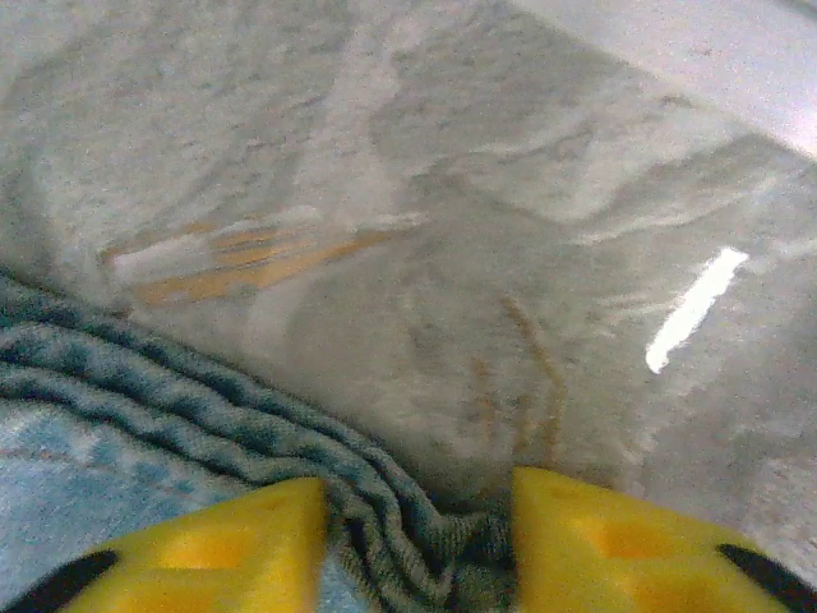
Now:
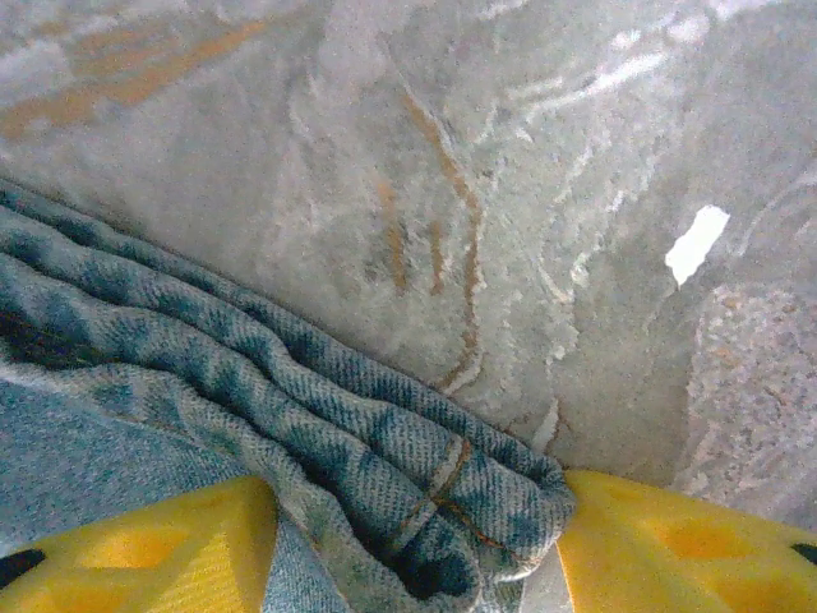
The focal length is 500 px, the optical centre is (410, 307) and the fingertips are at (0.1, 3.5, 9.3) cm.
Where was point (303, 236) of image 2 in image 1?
[402, 398]
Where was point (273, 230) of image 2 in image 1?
[377, 391]
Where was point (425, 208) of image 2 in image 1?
[516, 384]
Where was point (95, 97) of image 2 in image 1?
[229, 280]
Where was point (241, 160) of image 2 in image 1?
[355, 334]
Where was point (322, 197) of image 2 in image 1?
[423, 369]
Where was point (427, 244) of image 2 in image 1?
[514, 412]
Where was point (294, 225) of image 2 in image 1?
[396, 389]
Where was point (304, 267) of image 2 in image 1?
[401, 422]
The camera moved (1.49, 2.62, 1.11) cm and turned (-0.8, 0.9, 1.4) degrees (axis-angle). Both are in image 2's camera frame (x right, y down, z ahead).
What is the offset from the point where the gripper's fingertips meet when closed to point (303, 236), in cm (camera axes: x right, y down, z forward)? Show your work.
Same point in image 1: (402, 398)
Lens distortion: small
Without the rotation = (402, 398) rotated by (0.8, -0.9, -1.4) degrees = (396, 391)
Parallax in y = 391 - 236 = 155 px
Pixels from centre = 391 - 307 = 84 px
Depth = (focal length * move down - pixels from centre * move ahead) / parallax = (500 * 2.62 - 84 * 1.11) / 155 = (1310 - 93.24) / 155 = 1216.76 / 155 = 7.9 cm
Right of the camera = (x - centre x) * depth / focal length = (303 - 410) * 7.9 / 500 = -1.7 cm
Down from the camera = (y - centre y) * depth / focal length = (236 - 307) * 7.9 / 500 = -1.1 cm
Offset = (right, down, depth) - fingertips = (-1.7, -1.1, 7.9) - (0.1, 3.5, 9.3) = (-1.8, -4.6, -1.4) cm
If I closed now, would that point be between the fingertips? no
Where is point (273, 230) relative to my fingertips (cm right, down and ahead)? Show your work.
Same point in image 1: (377, 391)
Lens distortion: small
Without the rotation = (377, 391) rotated by (0.8, -0.9, -1.4) degrees = (371, 385)
Parallax in y = 385 - 230 = 155 px
Pixels from centre = 385 - 307 = 78 px
Depth = (focal length * move down - pixels from centre * move ahead) / parallax = (500 * 2.62 - 78 * 1.11) / 155 = (1310 - 86.58) / 155 = 1223.42 / 155 = 7.9 cm
Right of the camera = (x - centre x) * depth / focal length = (273 - 410) * 7.9 / 500 = -2.2 cm
Down from the camera = (y - centre y) * depth / focal length = (230 - 307) * 7.9 / 500 = -1.2 cm
Offset = (right, down, depth) - fingertips = (-2.2, -1.2, 7.9) - (0.1, 3.5, 9.3) = (-2.3, -4.7, -1.4) cm
If I closed now, would that point be between the fingertips? no
